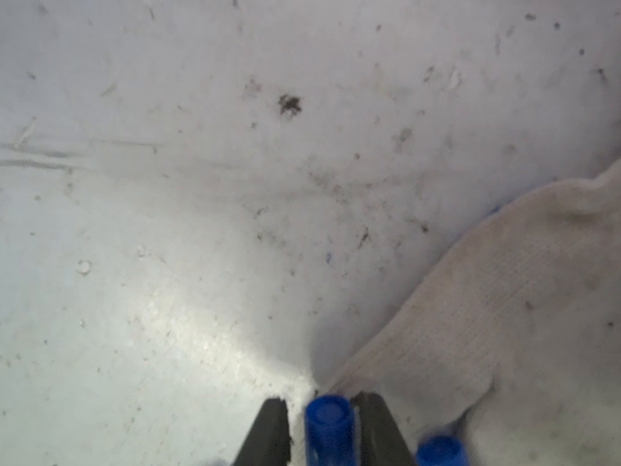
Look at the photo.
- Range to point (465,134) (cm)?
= 9.5
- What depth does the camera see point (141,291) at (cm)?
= 11.1
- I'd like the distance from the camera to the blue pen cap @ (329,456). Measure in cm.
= 9.7
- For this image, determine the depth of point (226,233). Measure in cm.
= 10.6
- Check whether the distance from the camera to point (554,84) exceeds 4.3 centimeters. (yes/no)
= yes
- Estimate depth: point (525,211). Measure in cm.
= 9.4
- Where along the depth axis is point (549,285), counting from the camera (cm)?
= 9.6
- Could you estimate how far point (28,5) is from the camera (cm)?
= 9.4
